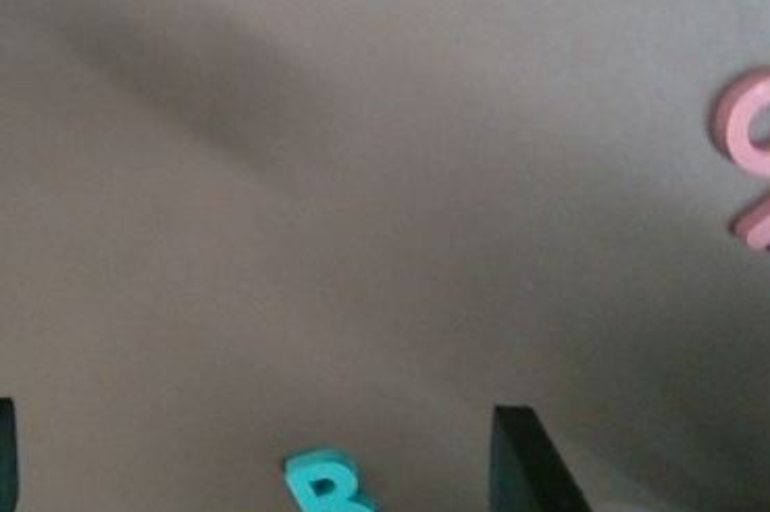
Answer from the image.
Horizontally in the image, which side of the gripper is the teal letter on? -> Right.
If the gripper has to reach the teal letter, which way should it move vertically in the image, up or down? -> Down.
